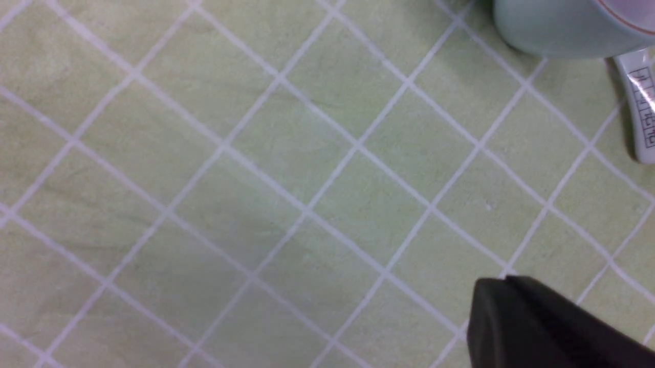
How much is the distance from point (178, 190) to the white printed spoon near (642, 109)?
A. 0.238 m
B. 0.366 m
A
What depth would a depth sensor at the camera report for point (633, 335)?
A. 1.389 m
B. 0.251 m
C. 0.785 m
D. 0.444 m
B
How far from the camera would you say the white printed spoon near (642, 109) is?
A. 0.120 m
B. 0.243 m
B
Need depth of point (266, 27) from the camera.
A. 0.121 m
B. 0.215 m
B
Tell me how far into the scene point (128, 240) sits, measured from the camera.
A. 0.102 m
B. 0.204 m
B
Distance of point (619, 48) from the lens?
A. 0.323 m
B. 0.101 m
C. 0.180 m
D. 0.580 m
C
